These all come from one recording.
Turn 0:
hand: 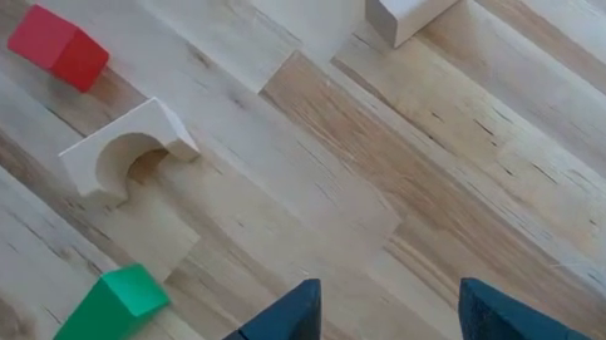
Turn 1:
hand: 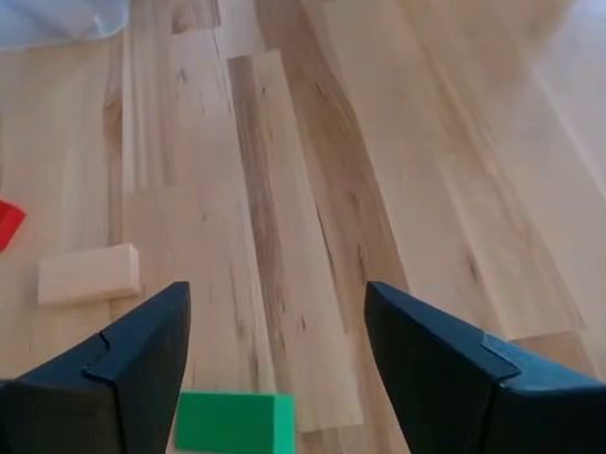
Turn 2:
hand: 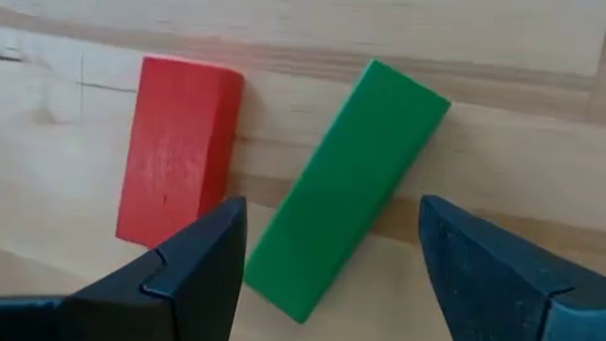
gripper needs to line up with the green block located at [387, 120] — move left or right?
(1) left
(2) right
2
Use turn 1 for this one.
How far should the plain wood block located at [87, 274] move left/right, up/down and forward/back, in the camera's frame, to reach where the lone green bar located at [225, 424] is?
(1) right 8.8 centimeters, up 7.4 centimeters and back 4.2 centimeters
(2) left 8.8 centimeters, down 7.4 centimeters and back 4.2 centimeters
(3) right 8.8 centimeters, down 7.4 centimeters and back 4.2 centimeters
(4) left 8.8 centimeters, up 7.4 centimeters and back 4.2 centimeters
3
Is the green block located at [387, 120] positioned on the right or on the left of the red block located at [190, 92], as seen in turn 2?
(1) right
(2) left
1
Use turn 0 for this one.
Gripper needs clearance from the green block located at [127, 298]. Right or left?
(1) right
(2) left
1
